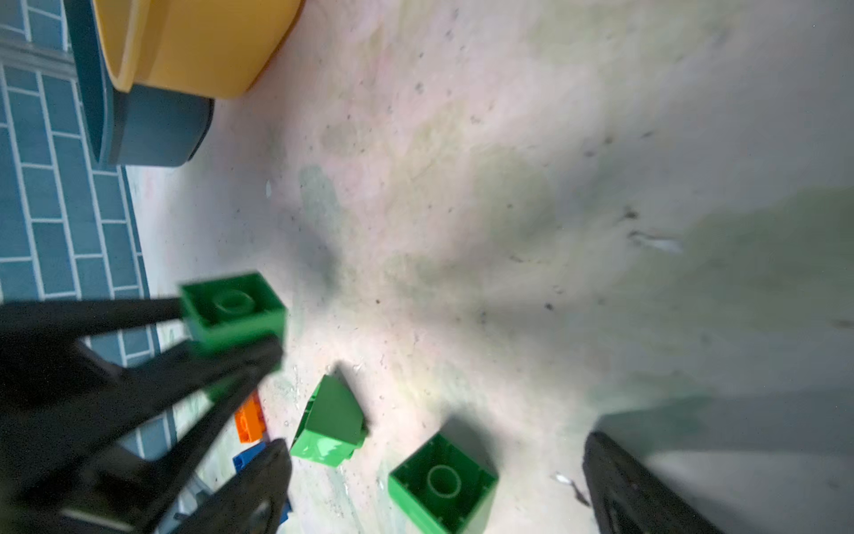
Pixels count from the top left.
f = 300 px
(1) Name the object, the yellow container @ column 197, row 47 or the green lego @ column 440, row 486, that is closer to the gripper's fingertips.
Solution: green lego
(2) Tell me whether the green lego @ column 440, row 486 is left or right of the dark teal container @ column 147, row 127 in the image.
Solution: right
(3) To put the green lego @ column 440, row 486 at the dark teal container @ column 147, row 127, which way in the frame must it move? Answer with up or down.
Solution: up
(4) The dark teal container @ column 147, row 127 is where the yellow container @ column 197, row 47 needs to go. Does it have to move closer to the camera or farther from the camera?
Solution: farther
